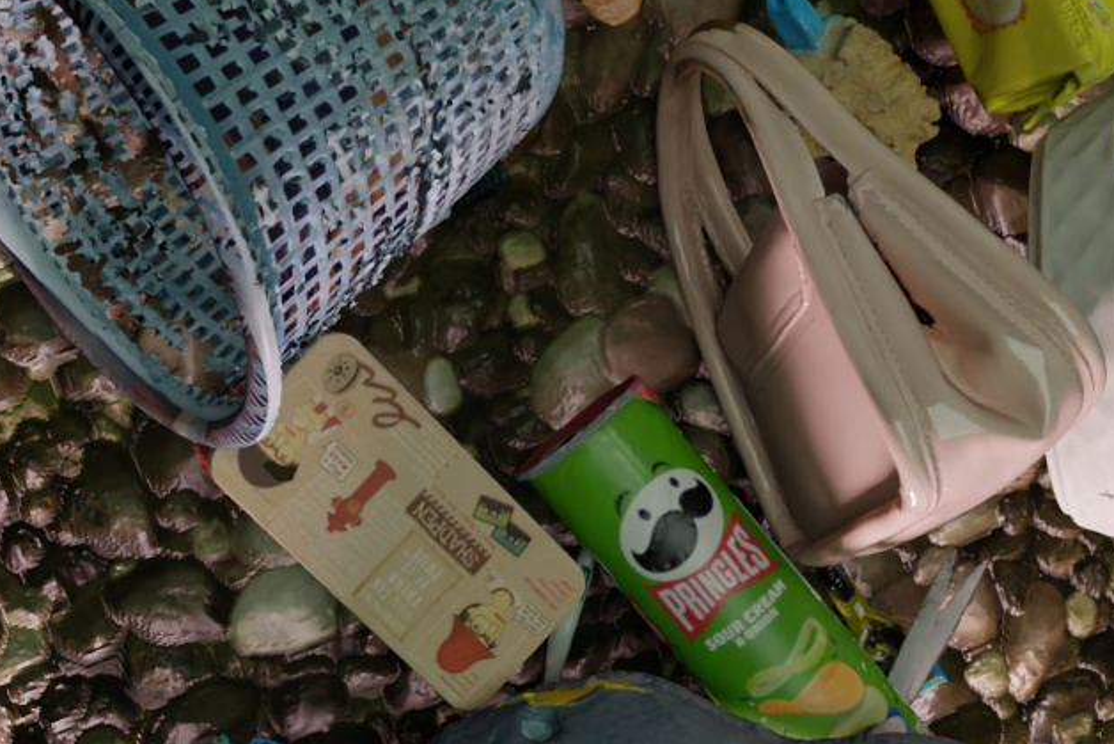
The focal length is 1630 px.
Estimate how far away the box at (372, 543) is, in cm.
72.6
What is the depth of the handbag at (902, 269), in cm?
68.8
